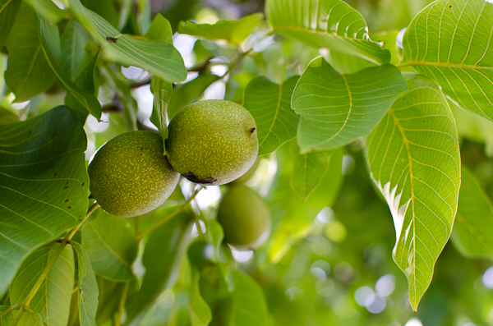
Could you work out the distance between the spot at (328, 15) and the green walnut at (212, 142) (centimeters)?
9.3 centimeters.
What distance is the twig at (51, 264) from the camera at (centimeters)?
23.4 centimeters.
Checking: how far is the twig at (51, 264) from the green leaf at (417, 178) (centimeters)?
19.3 centimeters.
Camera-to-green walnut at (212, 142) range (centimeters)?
22.9 centimeters.
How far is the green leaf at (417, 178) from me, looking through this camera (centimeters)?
24.2 centimeters.
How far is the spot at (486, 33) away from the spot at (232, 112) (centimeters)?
13.2 centimeters.
